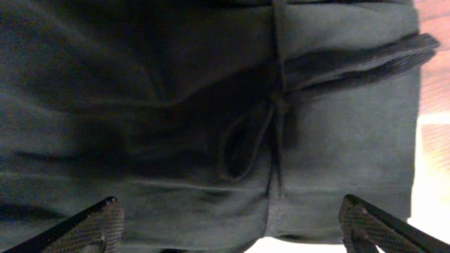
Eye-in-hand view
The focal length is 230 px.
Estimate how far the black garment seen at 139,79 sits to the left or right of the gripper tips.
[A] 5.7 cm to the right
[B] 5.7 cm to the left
[B] 5.7 cm to the left
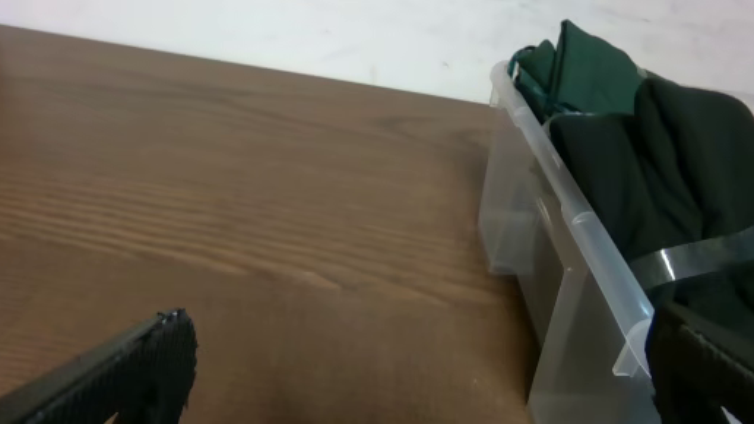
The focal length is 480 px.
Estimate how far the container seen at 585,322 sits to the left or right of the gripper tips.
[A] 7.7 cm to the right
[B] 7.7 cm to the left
[A] 7.7 cm to the right
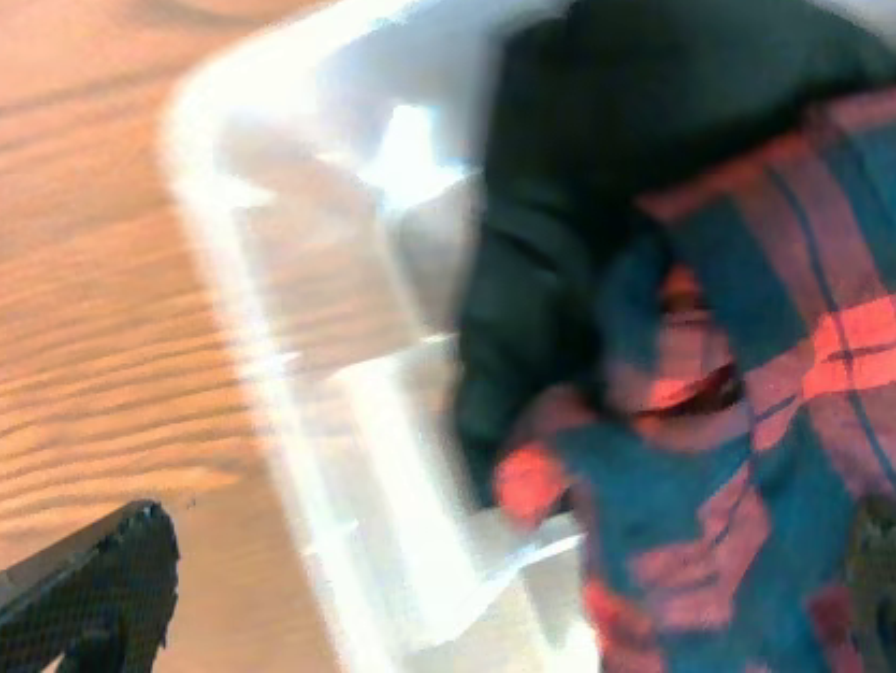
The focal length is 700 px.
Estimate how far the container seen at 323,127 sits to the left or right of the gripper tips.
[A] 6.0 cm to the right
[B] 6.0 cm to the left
[B] 6.0 cm to the left
